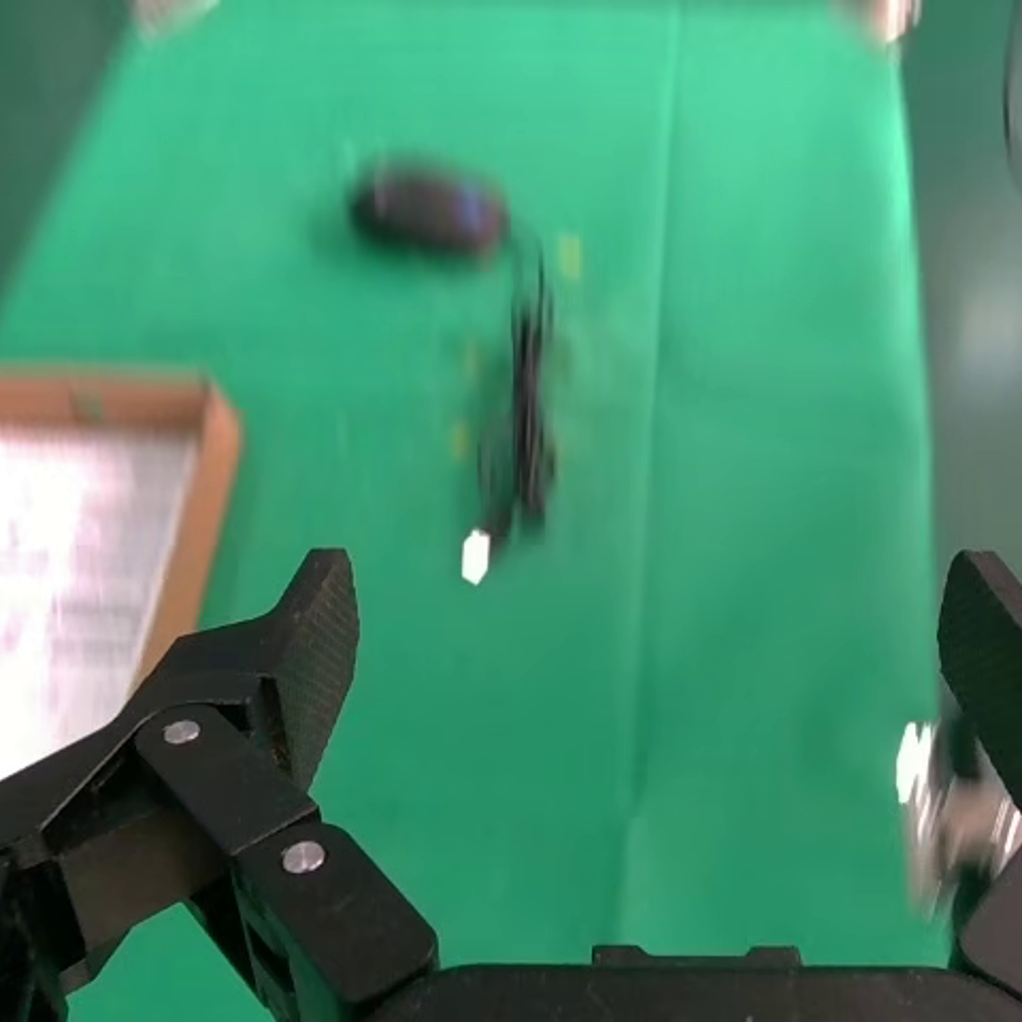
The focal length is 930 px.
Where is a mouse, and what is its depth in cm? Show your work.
Pixel: (426, 207)
Edge pixels: (353, 191), (507, 226)
Size in pixels = sqrt((507 - 353)^2 + (226 - 191)^2) = 158 px
Actual size ≈ 8.9 cm
Distance = focal length * actual size / size in pixels = 930 * 8.9 / 158 = 52.4 cm
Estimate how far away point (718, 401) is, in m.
0.484
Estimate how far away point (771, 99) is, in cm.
55.2
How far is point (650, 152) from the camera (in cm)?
54.0
